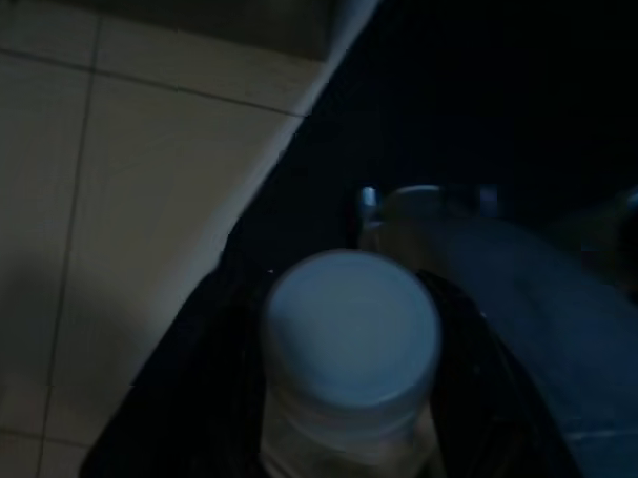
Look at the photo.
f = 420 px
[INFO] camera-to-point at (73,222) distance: 65 cm.
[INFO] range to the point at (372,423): 8 cm.
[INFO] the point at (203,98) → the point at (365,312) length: 59 cm.
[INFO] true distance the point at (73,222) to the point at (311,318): 69 cm.
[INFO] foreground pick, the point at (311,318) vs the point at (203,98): The point at (311,318).
